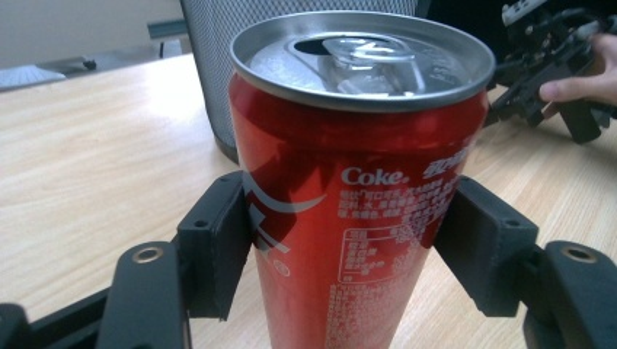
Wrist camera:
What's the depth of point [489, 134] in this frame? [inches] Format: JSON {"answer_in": 14.1}
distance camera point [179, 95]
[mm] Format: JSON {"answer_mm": 407}
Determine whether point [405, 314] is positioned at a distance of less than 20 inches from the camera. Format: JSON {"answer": true}
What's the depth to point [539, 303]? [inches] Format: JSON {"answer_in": 2.6}
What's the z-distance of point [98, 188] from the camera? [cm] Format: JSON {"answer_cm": 26.2}
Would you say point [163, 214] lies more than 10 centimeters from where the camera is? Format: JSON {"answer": true}
